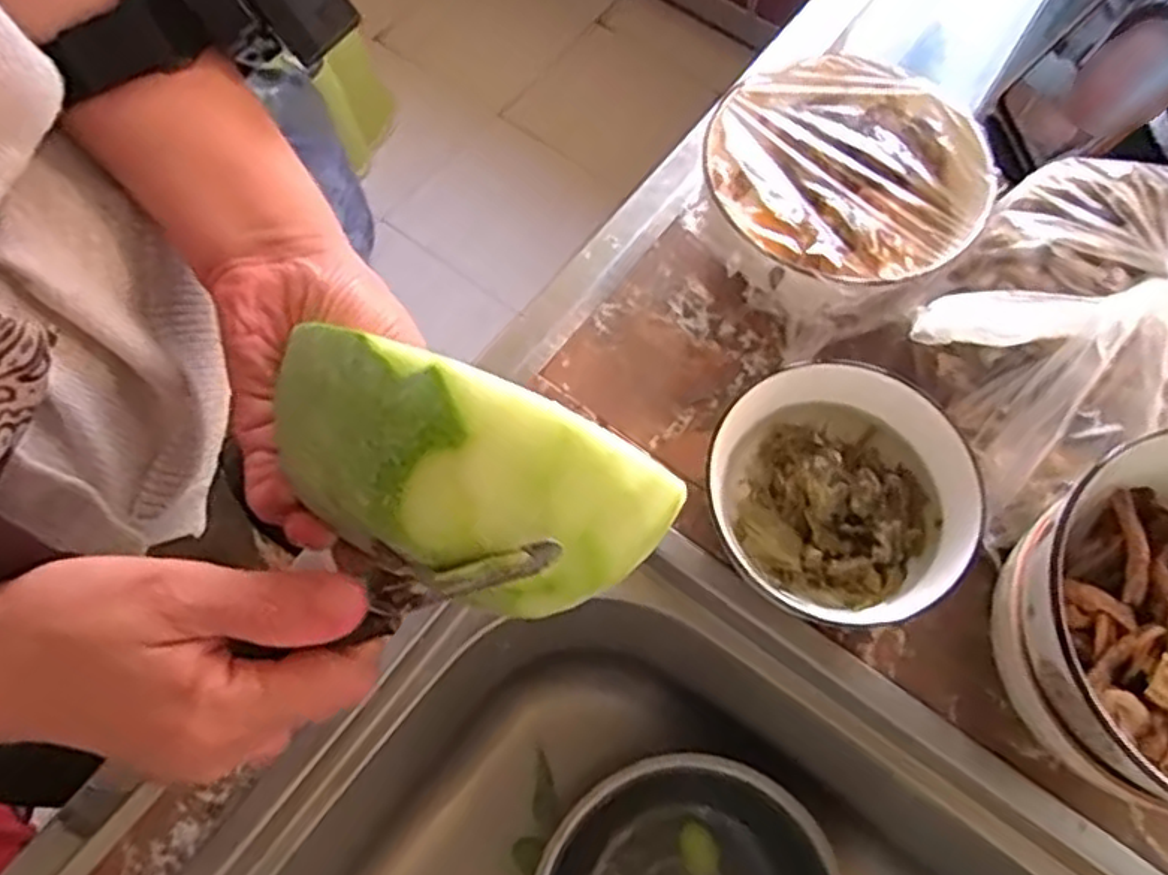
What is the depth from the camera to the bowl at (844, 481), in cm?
41.3
